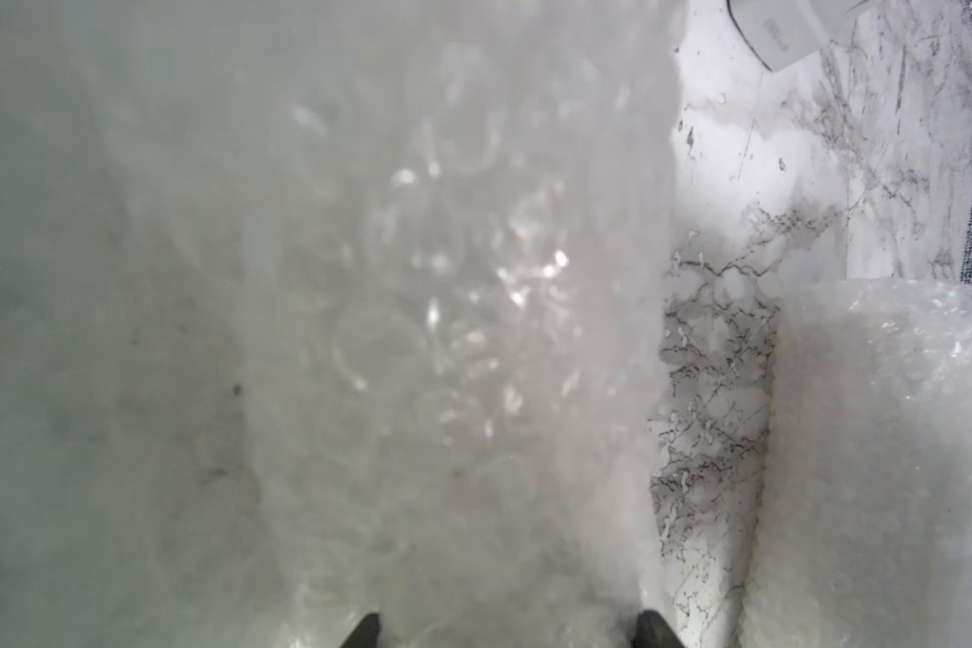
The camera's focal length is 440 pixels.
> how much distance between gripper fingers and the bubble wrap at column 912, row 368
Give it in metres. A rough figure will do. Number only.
0.21
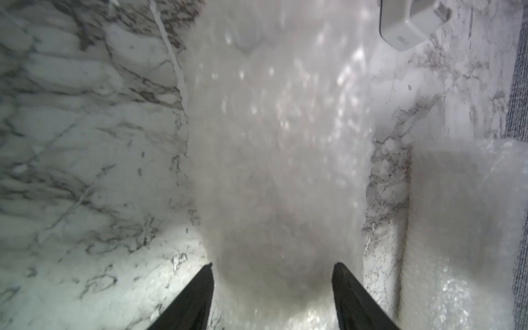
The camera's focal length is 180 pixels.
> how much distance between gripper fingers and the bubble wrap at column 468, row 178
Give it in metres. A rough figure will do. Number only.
0.23
